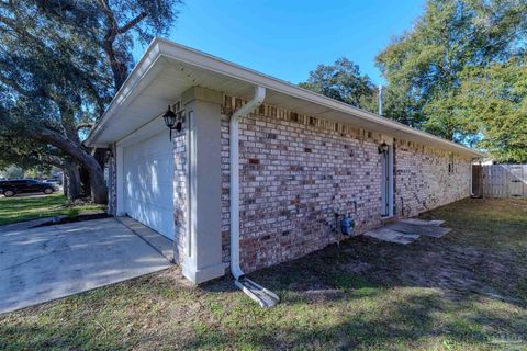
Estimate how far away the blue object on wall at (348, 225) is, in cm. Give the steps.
Edge pixels: (347, 215), (347, 235)
Physical size ≈ 39.9 cm
Apparent size = 235 - 215 = 20 px
Focal length ≈ 240 px
Depth = focal length * physical size / apparent size = 240 * 39.9 / 20 = 478.8 cm
